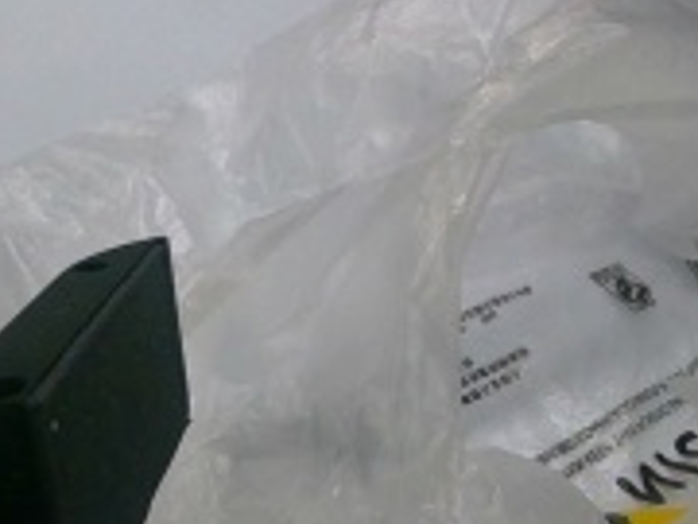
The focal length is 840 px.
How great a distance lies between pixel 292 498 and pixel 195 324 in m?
0.06

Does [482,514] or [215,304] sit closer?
[482,514]

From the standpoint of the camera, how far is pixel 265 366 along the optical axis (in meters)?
0.23

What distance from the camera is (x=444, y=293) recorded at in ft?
0.53

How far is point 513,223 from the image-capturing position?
11.21 inches

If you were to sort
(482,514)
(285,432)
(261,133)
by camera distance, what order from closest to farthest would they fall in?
(482,514) < (285,432) < (261,133)

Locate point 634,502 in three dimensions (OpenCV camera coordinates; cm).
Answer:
(7.8, 6.6, 22.2)

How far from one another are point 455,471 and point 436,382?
17mm

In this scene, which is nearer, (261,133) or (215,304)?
(215,304)

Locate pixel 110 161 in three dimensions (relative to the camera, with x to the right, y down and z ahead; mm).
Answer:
(-69, -29, 252)

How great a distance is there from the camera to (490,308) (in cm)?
26.0

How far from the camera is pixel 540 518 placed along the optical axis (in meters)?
0.15

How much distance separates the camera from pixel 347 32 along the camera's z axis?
11.20 inches

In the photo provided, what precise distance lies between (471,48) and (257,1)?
125 millimetres

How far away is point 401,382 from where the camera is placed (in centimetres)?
15.3

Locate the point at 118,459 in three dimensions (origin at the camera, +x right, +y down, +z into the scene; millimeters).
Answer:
(-24, 21, 88)

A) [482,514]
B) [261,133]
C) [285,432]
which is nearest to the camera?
[482,514]

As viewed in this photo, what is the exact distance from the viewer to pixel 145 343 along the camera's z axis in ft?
0.32

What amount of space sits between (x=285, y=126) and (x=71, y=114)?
75mm

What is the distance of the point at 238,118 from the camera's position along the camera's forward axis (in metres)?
0.28

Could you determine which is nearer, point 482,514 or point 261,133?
point 482,514

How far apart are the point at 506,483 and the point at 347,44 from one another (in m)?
0.17

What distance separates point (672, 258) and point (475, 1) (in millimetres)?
111
